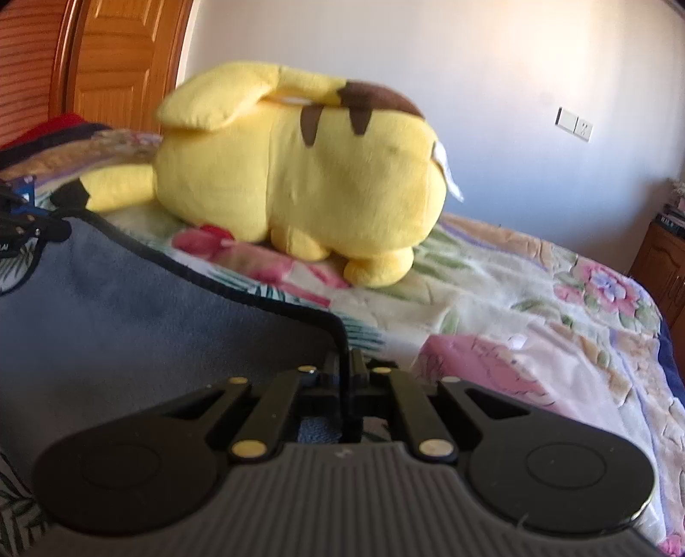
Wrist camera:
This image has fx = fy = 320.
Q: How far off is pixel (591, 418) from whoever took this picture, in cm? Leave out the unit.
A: 11.8
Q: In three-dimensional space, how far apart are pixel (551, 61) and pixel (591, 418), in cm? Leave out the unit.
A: 140.7
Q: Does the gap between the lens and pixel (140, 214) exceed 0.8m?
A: no
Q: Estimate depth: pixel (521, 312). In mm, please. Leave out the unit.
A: 380
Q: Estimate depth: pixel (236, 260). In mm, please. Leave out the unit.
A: 323
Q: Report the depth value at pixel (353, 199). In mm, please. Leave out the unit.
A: 318
